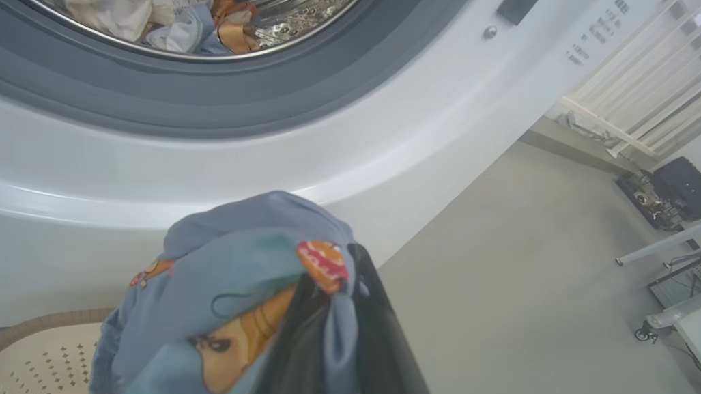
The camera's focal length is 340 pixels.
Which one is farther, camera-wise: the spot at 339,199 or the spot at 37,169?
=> The spot at 339,199
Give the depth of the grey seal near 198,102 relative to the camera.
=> About 233 mm
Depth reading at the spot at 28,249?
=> About 232 mm
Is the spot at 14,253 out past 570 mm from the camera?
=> No
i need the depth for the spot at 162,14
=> About 261 mm
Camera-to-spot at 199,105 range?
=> About 232 mm
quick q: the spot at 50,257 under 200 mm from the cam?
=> No
